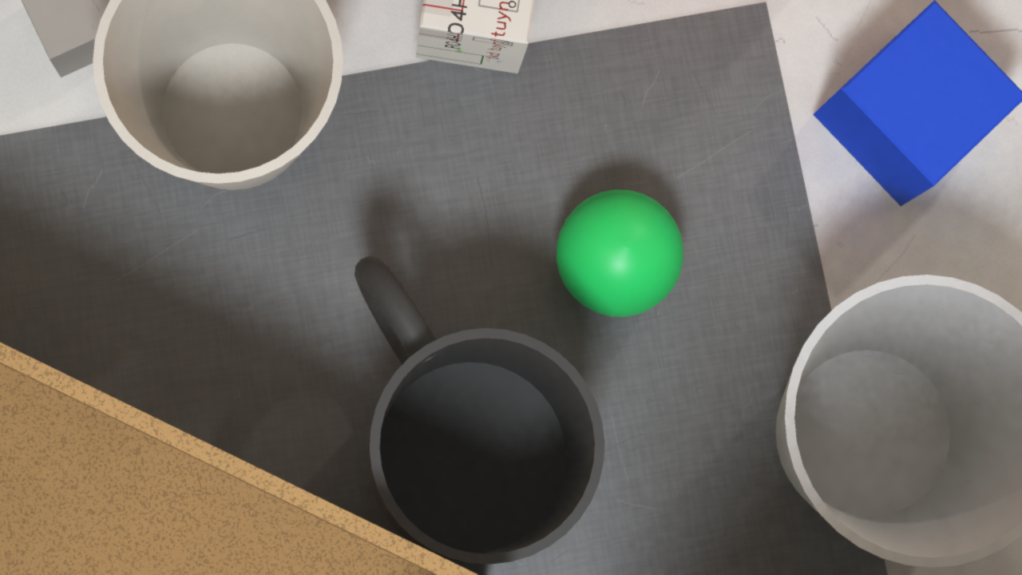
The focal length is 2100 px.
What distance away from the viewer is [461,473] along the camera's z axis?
28.00 inches

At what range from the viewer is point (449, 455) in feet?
2.334

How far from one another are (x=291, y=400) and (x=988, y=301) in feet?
0.766

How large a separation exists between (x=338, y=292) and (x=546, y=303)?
71 millimetres

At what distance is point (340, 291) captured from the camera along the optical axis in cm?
71.9

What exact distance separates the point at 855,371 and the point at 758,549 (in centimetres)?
7.0

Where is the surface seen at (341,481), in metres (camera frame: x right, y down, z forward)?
(-0.058, 0.066, 0.712)

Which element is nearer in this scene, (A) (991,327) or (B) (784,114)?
(A) (991,327)

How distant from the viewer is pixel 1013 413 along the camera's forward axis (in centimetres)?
68.1

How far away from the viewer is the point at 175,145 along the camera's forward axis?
71.7cm

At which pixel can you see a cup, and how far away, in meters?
(911, 421), 0.725 meters

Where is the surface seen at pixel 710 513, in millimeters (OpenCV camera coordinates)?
(68, 78, 720)

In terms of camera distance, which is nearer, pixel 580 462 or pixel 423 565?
pixel 423 565

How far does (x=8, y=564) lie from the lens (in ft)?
2.288

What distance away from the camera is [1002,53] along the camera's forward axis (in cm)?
74.8

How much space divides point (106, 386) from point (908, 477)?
10.85 inches

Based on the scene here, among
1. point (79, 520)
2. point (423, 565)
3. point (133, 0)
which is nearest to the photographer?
point (423, 565)

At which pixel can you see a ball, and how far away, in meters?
(619,253), 0.685 meters

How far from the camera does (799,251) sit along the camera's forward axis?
0.733 meters
